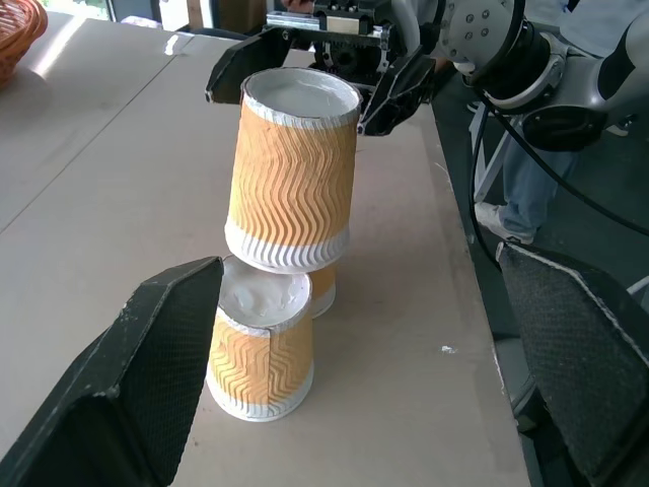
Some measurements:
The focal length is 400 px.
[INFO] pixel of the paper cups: (x=292, y=182)
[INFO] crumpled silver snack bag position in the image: not in frame
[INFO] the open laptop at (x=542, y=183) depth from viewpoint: not in this picture
